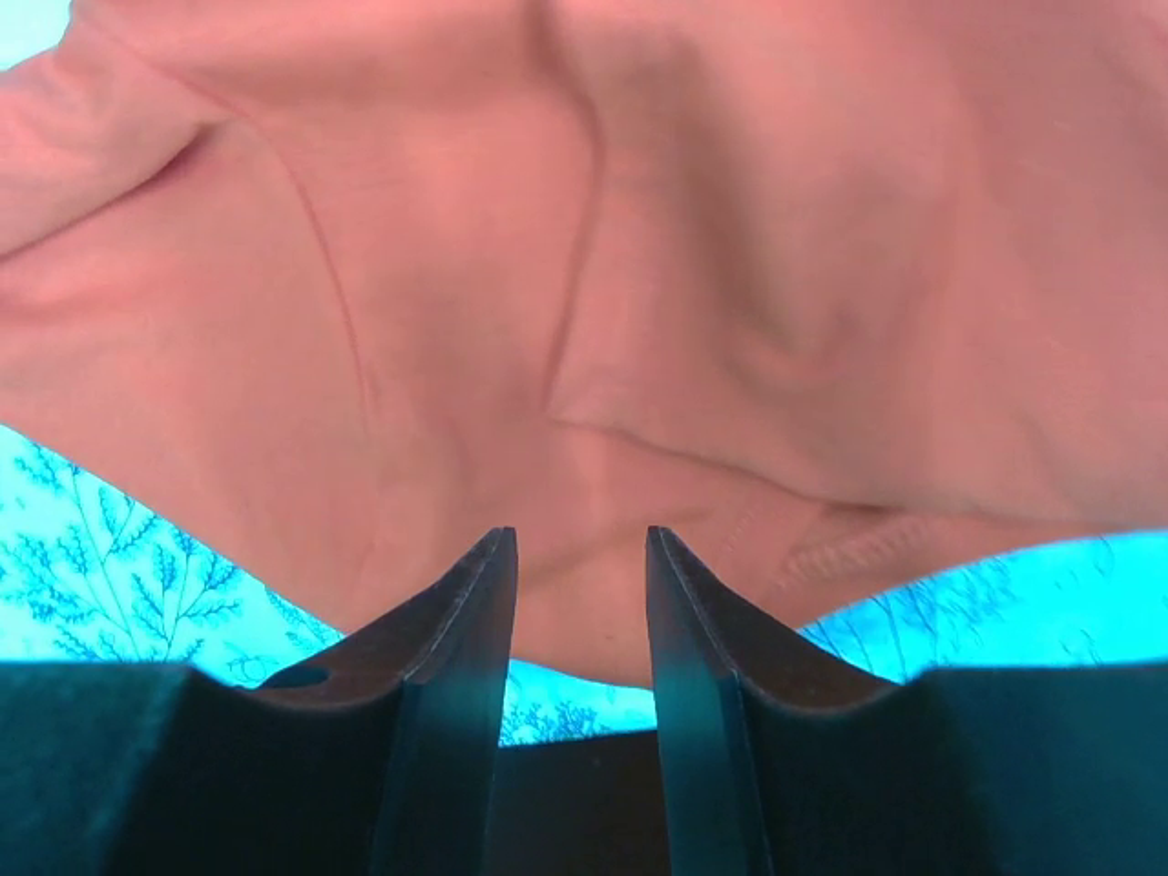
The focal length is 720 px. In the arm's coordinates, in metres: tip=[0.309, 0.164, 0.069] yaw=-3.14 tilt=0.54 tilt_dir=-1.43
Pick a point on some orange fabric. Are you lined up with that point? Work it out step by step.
Orange fabric: at (375, 281)
Where the gripper would land: (598, 447)
Gap right in the image: about -0.060 m
Gap up in the image: about 0.045 m
Image right, in the arm's axes = (cos(yaw), sin(yaw)) = (cos(-3.14), sin(-3.14)) = (-1.000, -0.002)
Image up, in the arm's axes = (-sin(yaw), cos(yaw)) = (0.002, -1.000)
Move = gap right * image right + gap up * image up = -0.060 * (-1.000, -0.002) + 0.045 * (0.002, -1.000) = (0.060, -0.045) m
Target = tip + move = (0.309, 0.164) + (0.060, -0.045) = (0.369, 0.119) m
Length of the move = sqrt(0.060^2 + (-0.045)^2) = 0.075 m
Lined up (within 0.02 m)? 0.075 >= 0.02, so no
